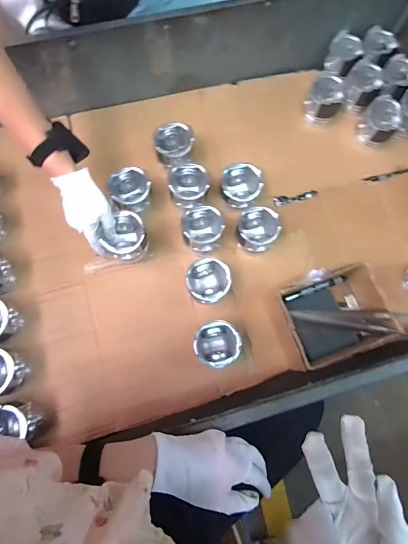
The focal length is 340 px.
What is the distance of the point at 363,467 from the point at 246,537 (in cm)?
42.4

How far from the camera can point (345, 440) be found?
314 millimetres

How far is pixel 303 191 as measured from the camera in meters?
0.77

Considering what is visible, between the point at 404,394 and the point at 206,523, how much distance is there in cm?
103.9

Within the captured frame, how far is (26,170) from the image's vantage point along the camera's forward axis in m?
0.72

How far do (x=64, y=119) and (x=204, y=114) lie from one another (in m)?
0.33

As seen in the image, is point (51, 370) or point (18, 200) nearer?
point (51, 370)

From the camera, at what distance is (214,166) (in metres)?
0.77

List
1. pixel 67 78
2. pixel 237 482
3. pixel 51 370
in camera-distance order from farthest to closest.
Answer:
pixel 67 78, pixel 51 370, pixel 237 482

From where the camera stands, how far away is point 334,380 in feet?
1.60

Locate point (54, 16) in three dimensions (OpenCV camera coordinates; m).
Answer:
(-0.266, -0.455, 0.605)

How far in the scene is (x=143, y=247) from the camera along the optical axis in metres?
0.64

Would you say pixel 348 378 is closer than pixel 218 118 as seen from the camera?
Yes

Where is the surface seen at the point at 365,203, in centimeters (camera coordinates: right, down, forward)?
(36.6, -15.5, 76.0)

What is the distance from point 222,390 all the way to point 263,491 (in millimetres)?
239

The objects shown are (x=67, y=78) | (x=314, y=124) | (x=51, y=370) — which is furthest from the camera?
(x=314, y=124)

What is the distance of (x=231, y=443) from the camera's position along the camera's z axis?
1.395 feet

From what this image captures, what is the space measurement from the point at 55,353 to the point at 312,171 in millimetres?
667

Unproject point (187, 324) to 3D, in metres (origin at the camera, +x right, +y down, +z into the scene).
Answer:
(-0.033, 0.106, 0.691)

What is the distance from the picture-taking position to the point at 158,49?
700mm

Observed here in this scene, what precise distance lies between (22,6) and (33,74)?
0.12 m

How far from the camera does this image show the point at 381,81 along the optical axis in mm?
750

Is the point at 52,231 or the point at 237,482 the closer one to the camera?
the point at 237,482
